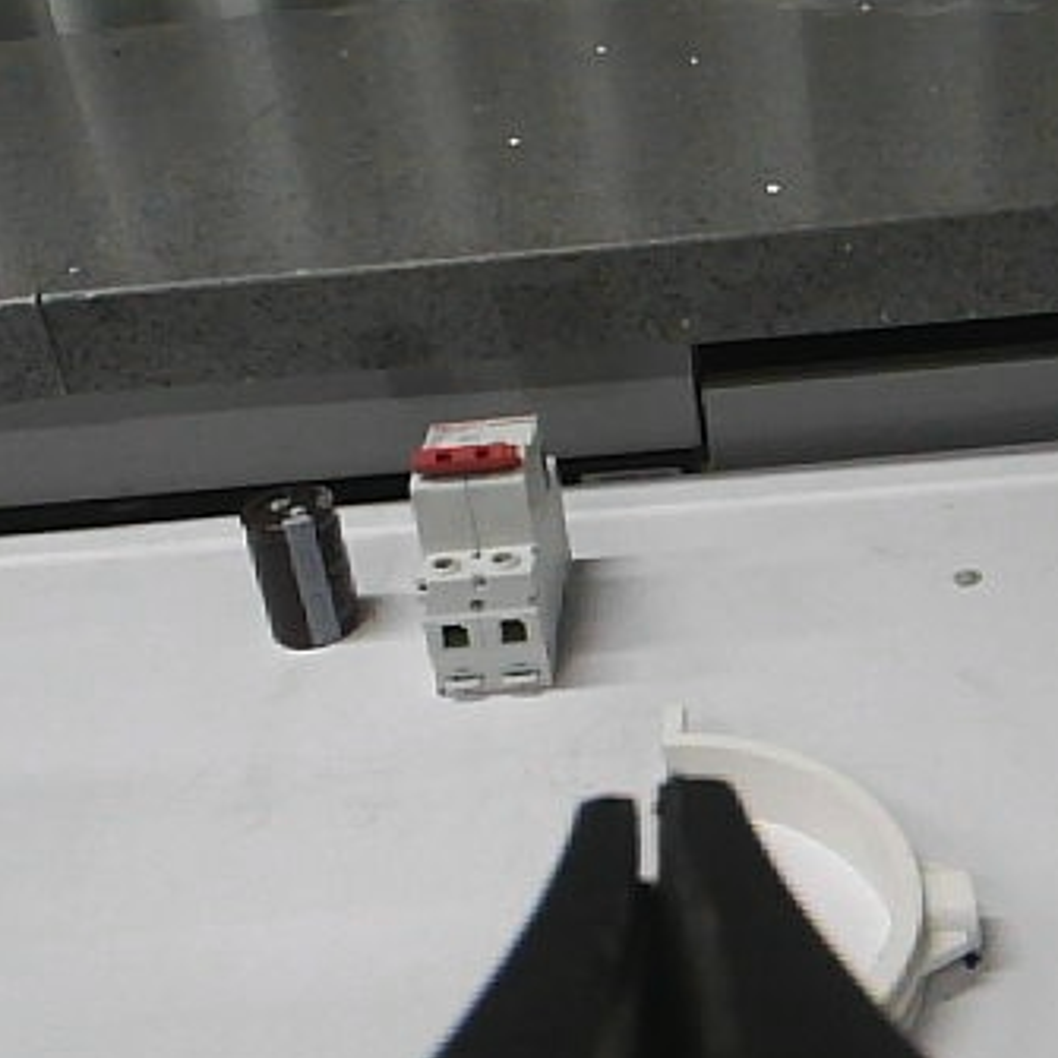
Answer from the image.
the black cylinder est. width (metres) = 0.029
the black cylinder length (metres) = 0.052
sensor-to-black cylinder distance (metres) = 0.494
